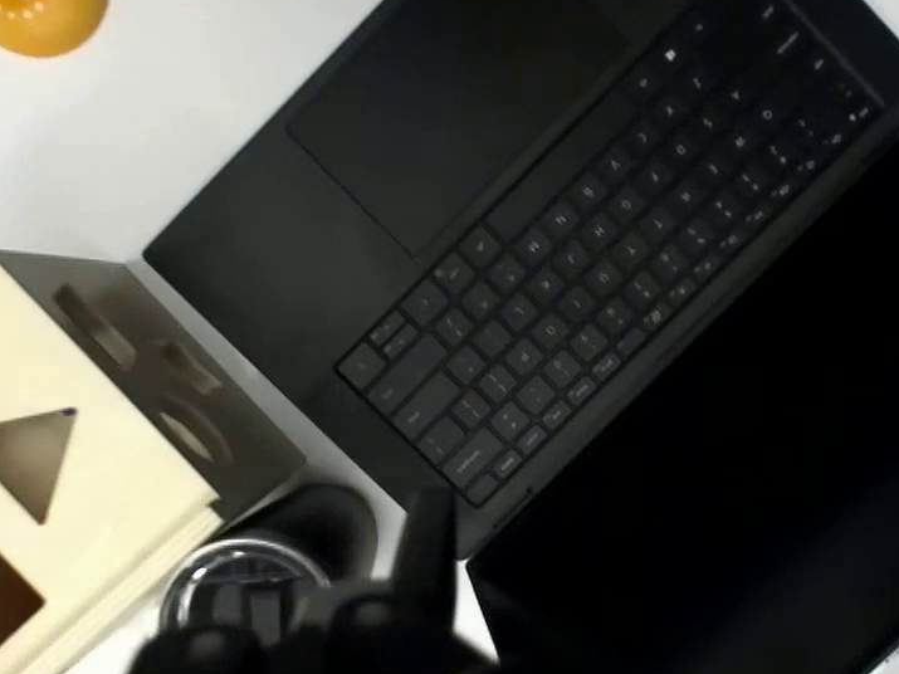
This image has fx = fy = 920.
Operator: Estimate how far from the lens the keyboard is. (Unit: centimetres) Roughly is fine.
Robot: around 45 centimetres
Operator: How long is it, the keyboard? (Unit: centimetres) Roughly is fine.
Robot: around 28 centimetres
Operator: Tell me if the keyboard is wider than 7 centimetres. Yes or no?
Robot: yes
